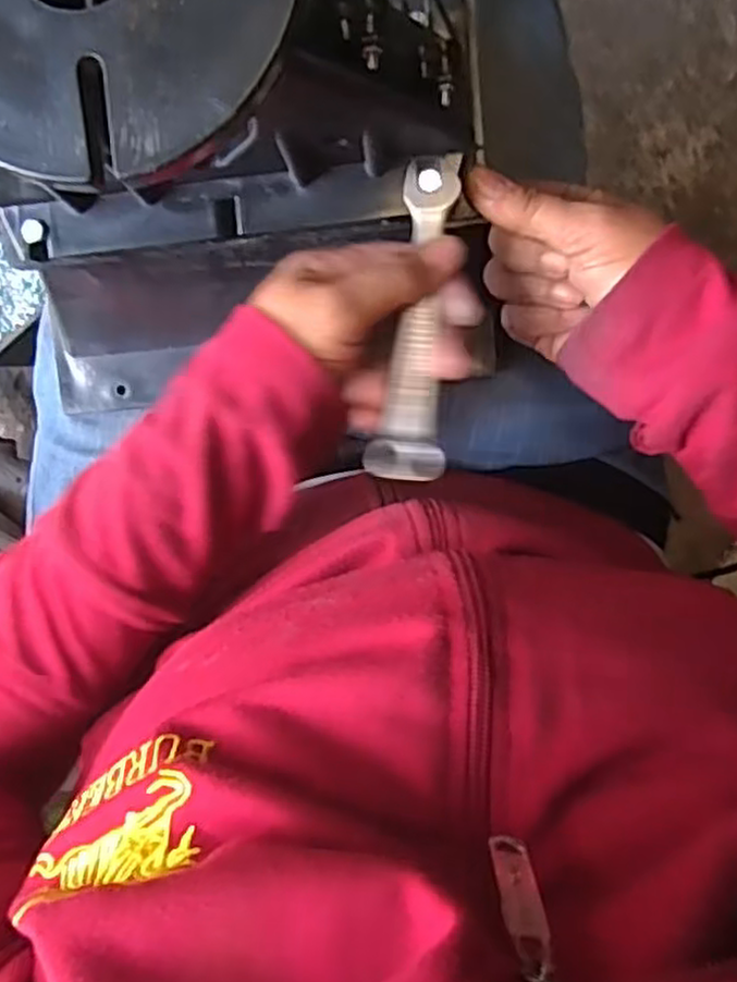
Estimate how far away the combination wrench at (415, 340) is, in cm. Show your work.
Edge pixels: (421, 159), (405, 482)
True size parallel to the image plane ≈ 13.9 cm
Size in the image = √((421 - 405)² + (482 - 159)²) = 323 px
Focal length ≈ 770 px
Distance = focal length · true size / size in the image = 770 · 13.9 / 323 = 33.1 cm
